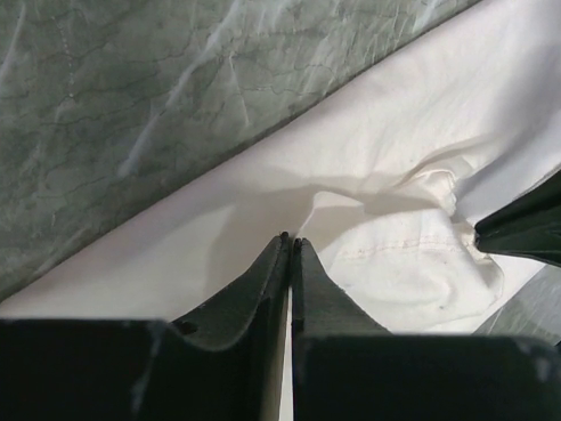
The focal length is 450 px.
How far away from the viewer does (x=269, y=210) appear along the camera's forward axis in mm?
190

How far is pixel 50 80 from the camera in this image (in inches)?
5.20

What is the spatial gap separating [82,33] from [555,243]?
234 millimetres

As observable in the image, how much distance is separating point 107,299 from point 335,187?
0.342ft

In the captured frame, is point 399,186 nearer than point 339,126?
No

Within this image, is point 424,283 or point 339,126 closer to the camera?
point 339,126

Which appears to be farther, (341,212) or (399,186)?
(399,186)

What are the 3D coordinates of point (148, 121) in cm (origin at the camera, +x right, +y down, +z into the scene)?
(-4.4, -3.0, 15.3)

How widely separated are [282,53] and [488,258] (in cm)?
17.1

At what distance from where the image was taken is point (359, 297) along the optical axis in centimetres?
21.6

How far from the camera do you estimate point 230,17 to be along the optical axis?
0.151 m

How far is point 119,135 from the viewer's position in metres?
0.150

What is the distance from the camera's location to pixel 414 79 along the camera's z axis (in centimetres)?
19.8

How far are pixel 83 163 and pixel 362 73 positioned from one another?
117 mm

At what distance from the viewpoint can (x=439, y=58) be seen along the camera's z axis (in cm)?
20.3

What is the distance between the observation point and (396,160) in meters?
0.221

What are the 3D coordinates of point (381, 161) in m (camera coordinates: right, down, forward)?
(0.049, -0.024, 0.214)

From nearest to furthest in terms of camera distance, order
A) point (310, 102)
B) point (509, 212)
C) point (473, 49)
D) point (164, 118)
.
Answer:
point (164, 118) → point (310, 102) → point (473, 49) → point (509, 212)

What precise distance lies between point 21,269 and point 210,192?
6.8 centimetres

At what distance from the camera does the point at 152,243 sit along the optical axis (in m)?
0.170

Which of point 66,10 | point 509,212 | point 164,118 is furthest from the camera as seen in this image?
point 509,212

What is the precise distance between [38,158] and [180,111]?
0.047m

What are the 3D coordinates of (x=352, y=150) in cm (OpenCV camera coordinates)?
(3.2, -2.7, 19.7)
